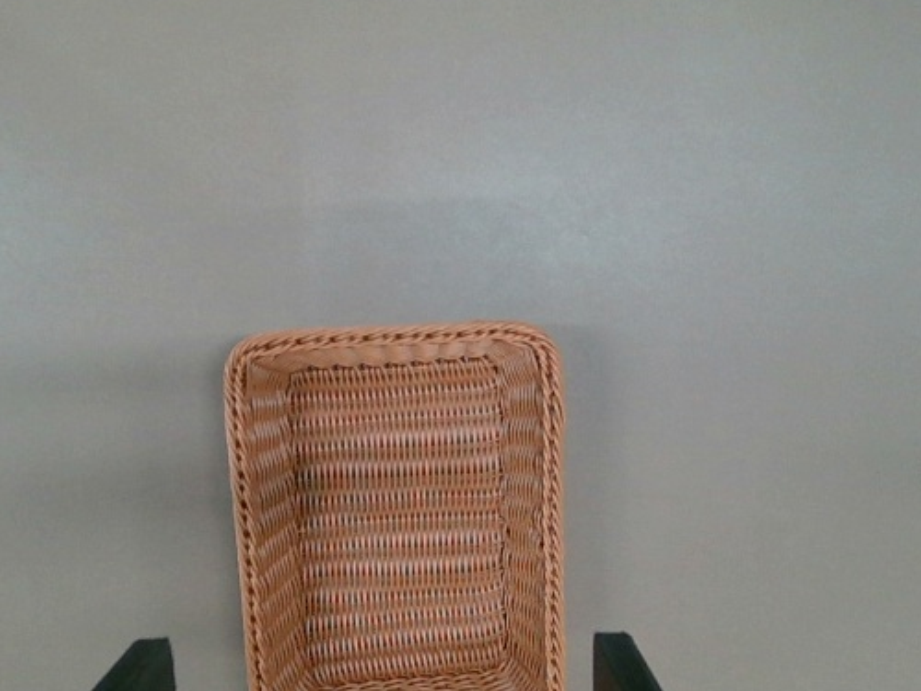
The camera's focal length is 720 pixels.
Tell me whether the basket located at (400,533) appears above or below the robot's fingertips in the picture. Above.
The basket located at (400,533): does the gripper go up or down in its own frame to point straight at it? Down.
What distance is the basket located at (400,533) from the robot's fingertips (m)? Roughly 0.428 m.
